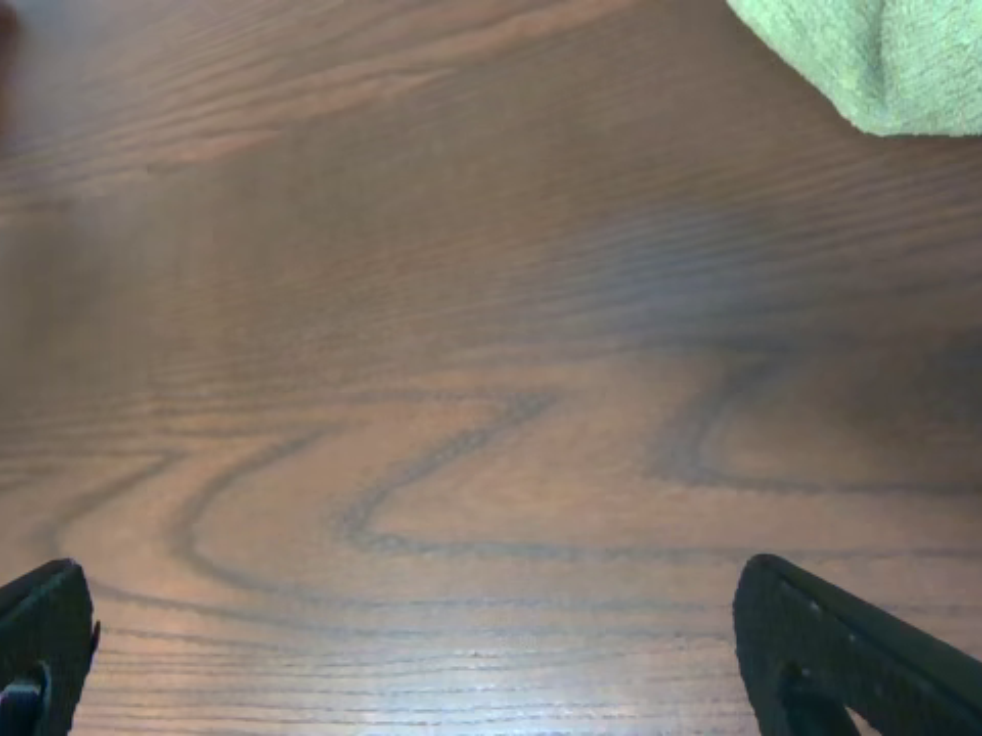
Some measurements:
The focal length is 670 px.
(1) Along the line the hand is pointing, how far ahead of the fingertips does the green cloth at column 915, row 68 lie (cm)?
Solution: 18.0 centimeters.
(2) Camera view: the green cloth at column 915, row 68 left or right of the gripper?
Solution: Right.
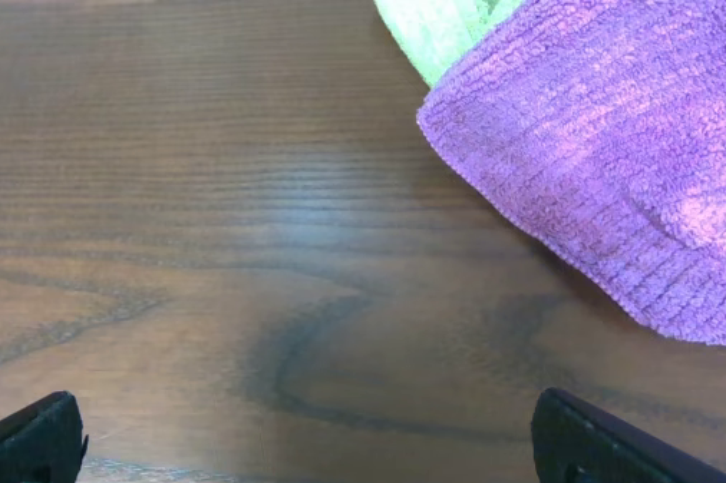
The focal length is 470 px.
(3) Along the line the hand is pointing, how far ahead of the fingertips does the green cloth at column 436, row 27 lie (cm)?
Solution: 16.5 centimeters.
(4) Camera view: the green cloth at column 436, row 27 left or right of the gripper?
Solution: Right.
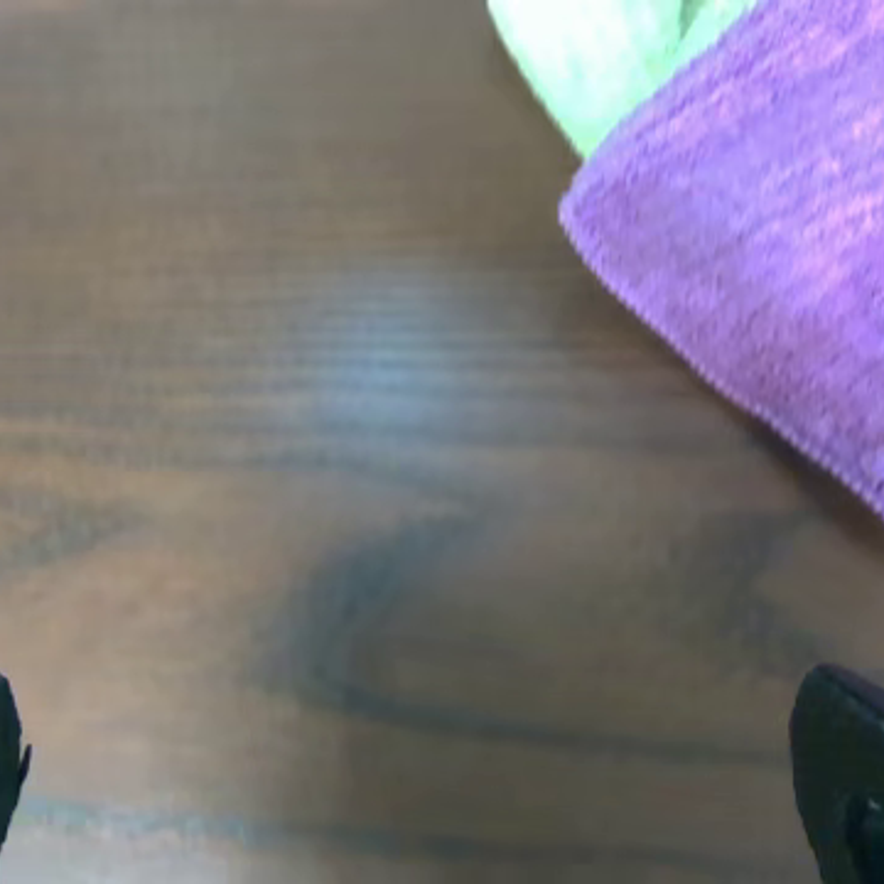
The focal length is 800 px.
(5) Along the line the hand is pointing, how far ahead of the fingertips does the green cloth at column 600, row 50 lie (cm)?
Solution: 16.6 centimeters.
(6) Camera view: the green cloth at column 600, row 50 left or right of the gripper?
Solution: Right.
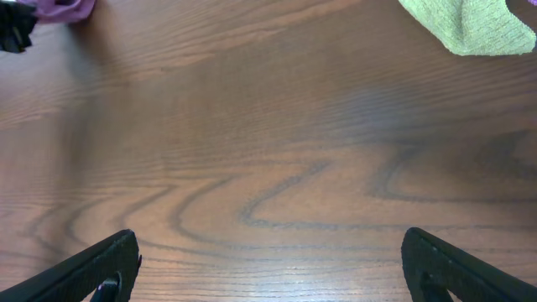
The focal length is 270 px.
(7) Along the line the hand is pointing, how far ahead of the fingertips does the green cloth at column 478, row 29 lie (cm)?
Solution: 17.9 centimeters.
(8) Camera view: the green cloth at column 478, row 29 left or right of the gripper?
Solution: Right.
